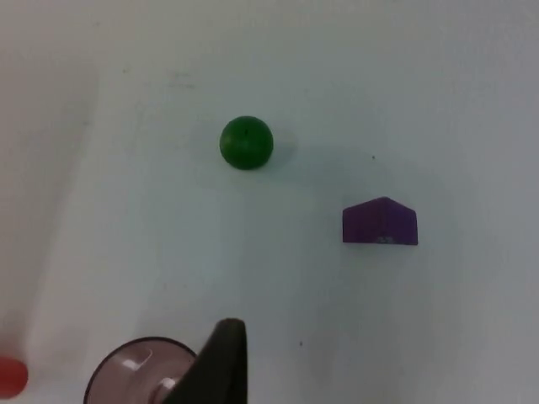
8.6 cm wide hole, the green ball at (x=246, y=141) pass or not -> Yes.
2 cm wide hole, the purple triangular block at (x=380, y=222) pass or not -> No.
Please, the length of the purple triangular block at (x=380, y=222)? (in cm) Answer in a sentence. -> I'd guess 5.8 cm.
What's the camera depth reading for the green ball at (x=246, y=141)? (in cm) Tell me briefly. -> 41.0 cm, roughly.
